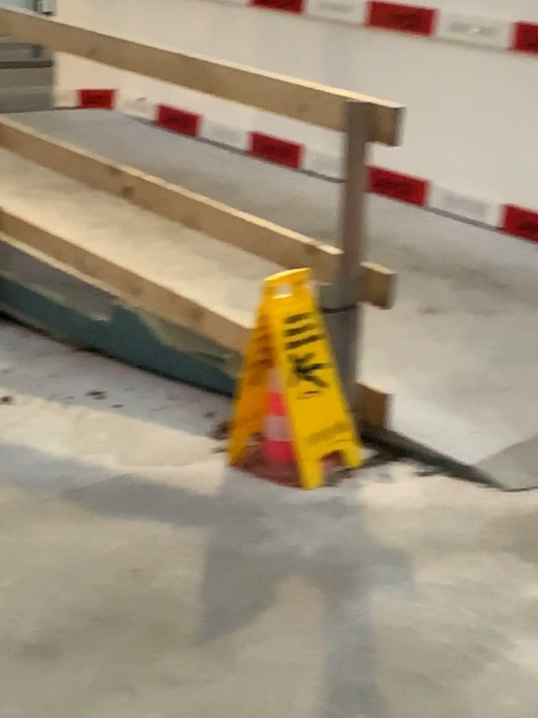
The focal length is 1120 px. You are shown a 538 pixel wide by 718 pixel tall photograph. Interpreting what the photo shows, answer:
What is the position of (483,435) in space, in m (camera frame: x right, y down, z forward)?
(0.69, 0.24, 3.74)

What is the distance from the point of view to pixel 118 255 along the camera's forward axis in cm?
477

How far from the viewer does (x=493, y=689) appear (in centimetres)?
249

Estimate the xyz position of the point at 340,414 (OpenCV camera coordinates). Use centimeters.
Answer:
(22, 17, 354)

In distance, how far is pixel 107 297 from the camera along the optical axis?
4.85m

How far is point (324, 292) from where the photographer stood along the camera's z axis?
11.8 feet

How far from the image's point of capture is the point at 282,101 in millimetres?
3704

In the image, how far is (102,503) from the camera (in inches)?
132

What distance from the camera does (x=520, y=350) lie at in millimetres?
4427

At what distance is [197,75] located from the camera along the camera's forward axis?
402 centimetres

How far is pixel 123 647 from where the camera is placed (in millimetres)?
2612

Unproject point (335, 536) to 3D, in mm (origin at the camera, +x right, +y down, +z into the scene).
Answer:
(178, 475, 3145)
